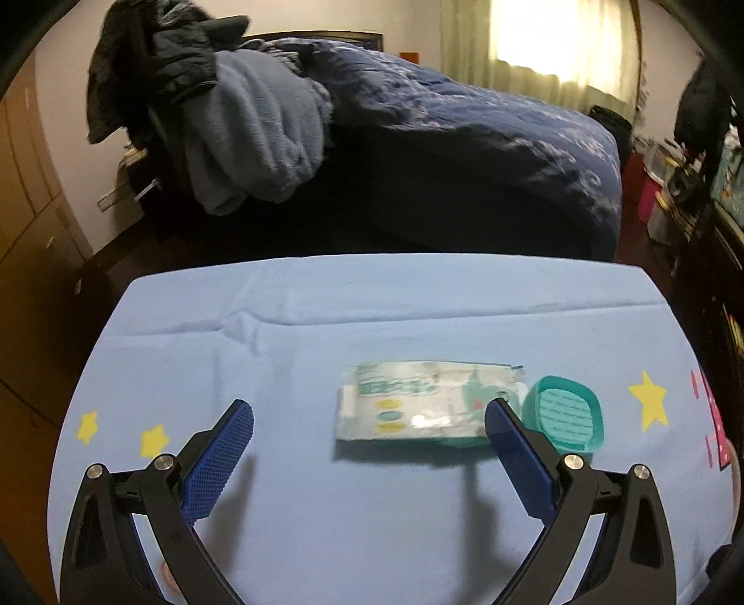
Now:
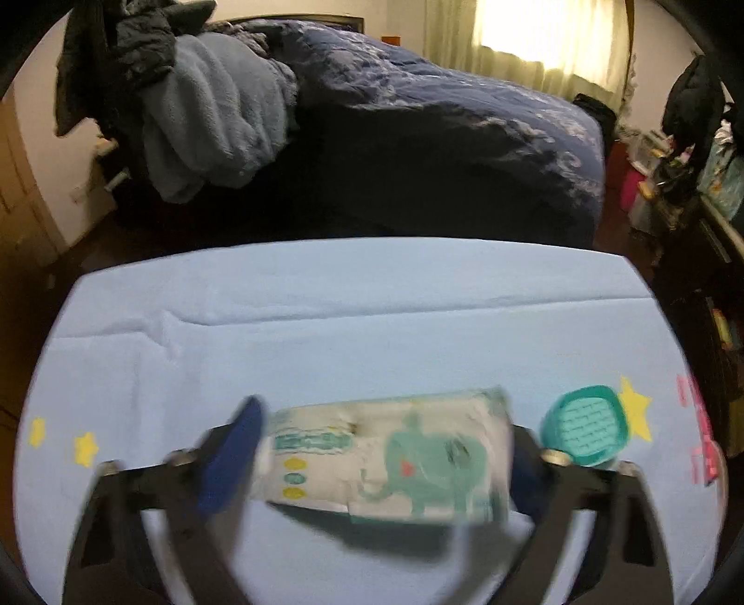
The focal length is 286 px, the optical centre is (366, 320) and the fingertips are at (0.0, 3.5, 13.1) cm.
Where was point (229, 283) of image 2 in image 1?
[308, 289]
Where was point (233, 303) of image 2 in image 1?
[316, 307]
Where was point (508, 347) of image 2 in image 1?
[551, 346]
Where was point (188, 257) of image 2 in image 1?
[260, 263]
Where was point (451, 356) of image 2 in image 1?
[507, 353]
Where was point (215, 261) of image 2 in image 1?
[292, 269]
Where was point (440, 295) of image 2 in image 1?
[493, 304]
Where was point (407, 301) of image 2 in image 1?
[468, 308]
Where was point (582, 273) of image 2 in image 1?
[608, 285]
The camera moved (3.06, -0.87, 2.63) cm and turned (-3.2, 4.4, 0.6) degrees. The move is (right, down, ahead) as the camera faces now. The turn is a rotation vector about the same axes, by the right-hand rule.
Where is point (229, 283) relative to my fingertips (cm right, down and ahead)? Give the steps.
Match in image 1: (308, 289)
Lens distortion: too large to triangulate
Depth by eye: about 16.4 cm
Right of the camera: about -8.7 cm
Down from the camera: about -2.3 cm
From the fingertips = (right, down, depth) - fingertips = (-8.7, -2.3, 16.4) - (0.0, 3.5, 13.1) = (-8.7, -5.8, 3.3) cm
Is that point where the fingertips would close? no
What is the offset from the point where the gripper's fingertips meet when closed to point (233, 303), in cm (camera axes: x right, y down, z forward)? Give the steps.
Match in image 1: (316, 307)
Lens distortion: too large to triangulate
Depth by eye: about 15.4 cm
Right of the camera: about -7.8 cm
Down from the camera: about -1.0 cm
From the fingertips = (right, down, depth) - fingertips = (-7.8, -1.0, 15.4) - (0.0, 3.5, 13.1) = (-7.8, -4.5, 2.3) cm
Is that point where the fingertips would close? no
